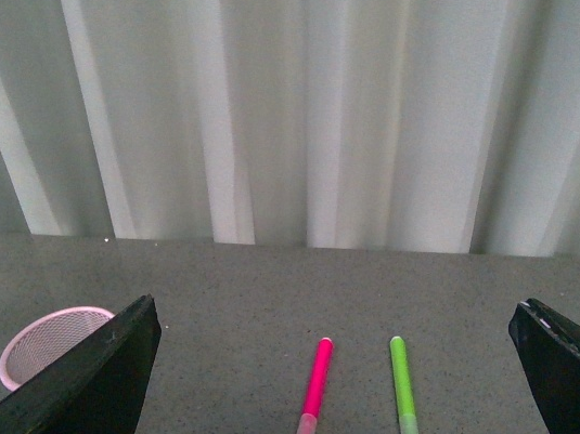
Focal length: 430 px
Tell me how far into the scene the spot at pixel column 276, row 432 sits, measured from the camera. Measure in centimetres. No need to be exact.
About 39 centimetres
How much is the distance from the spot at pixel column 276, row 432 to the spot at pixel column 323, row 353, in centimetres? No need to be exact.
About 9 centimetres
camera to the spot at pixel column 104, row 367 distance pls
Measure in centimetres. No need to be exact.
About 8 centimetres
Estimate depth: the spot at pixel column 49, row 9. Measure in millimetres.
About 524 millimetres
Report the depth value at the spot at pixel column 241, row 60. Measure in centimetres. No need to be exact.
About 52 centimetres
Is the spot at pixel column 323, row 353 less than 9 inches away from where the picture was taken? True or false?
False
